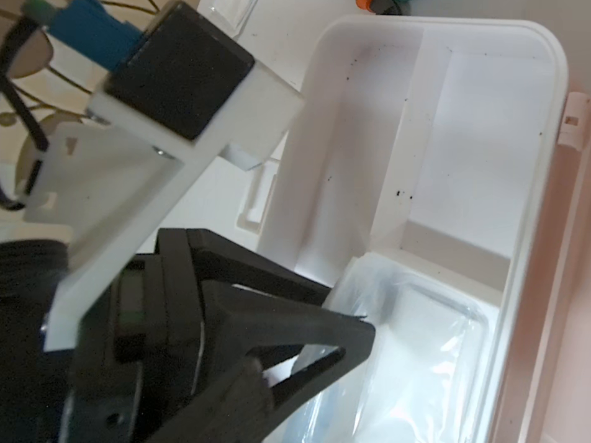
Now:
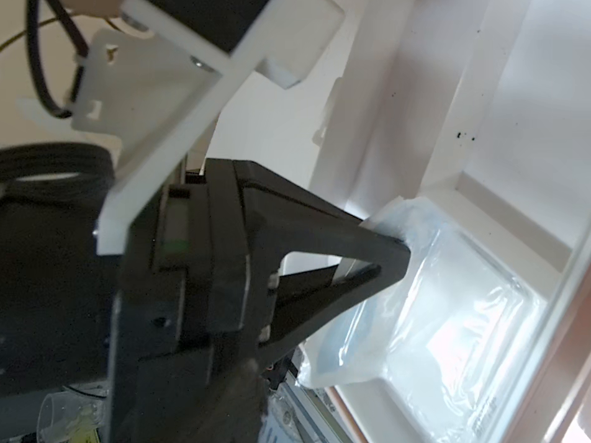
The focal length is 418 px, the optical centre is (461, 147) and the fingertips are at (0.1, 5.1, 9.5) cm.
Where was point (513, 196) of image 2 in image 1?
[454, 229]
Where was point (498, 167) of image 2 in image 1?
[438, 210]
